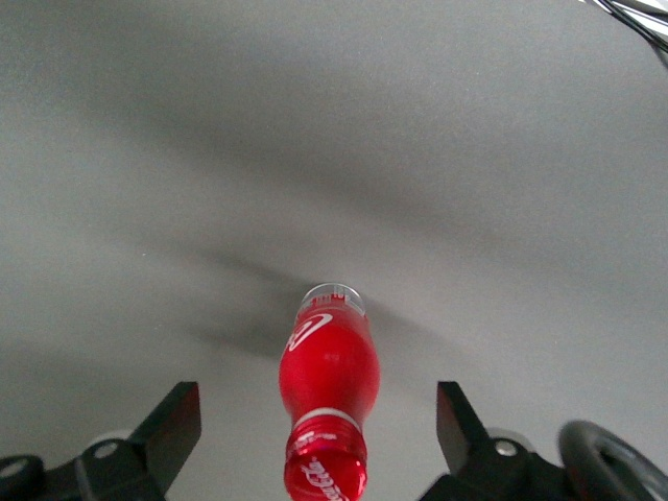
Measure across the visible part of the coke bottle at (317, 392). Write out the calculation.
Actual span ≈ 4.4 cm
Edge pixels: (280, 392), (378, 392)
Span in pixels = 378 - 280 = 98 px
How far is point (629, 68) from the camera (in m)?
0.287
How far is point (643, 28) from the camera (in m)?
0.284
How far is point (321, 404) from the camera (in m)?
0.149
